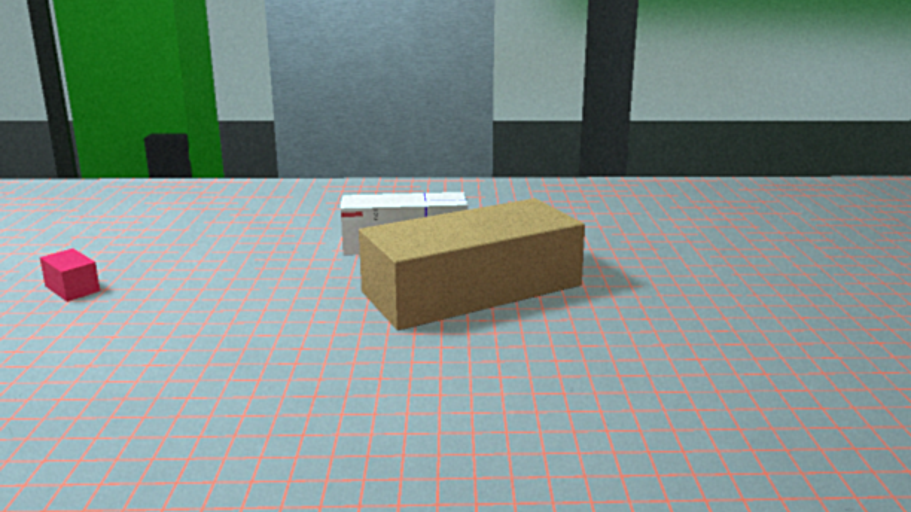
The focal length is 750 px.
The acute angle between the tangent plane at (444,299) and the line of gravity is 0°.
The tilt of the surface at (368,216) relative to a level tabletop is 90°.
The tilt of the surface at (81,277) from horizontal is 90°.
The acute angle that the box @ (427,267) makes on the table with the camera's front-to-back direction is 63°.
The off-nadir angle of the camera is 67°.
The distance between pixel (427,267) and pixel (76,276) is 9.4in.
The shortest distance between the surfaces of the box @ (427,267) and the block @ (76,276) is 7.0in.
